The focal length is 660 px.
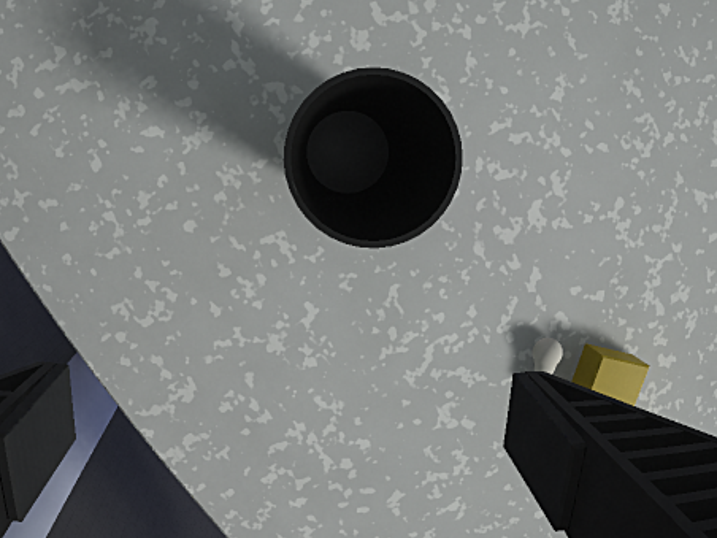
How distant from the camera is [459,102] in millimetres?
378

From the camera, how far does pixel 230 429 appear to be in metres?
0.400

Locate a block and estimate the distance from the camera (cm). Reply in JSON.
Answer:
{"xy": [611, 373], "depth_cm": 39.6}

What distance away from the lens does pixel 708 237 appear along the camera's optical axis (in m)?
0.416

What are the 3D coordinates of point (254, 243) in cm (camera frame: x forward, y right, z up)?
(37.9, -6.0, 1.4)

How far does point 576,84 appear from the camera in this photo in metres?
0.384

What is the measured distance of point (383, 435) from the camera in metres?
0.413

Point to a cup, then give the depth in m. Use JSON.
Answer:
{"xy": [373, 157], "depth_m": 0.374}

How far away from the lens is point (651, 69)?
38.8 centimetres

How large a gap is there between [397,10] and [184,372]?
0.249m

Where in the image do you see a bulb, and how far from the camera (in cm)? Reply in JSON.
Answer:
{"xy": [546, 354], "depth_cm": 39.7}

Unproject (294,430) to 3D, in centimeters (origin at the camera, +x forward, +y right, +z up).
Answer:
(40.5, -3.9, -10.1)

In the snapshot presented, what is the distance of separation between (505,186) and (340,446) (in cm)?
19.0

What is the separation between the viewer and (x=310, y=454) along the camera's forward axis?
1.345 feet

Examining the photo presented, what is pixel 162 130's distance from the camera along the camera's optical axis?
0.360 meters
